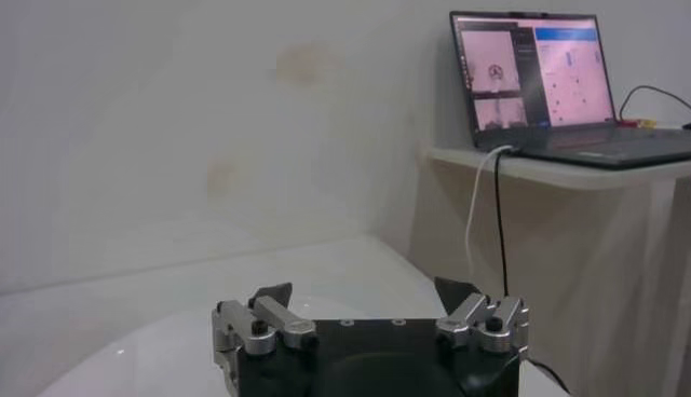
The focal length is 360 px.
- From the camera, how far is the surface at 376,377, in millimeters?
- Maybe 127 millimeters.
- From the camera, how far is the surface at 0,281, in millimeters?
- Maybe 540 millimeters.
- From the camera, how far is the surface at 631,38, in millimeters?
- Maybe 841 millimeters.
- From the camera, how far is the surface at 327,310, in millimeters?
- Maybe 421 millimeters.
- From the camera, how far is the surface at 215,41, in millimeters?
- Maybe 566 millimeters.
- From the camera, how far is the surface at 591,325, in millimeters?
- Maybe 905 millimeters.
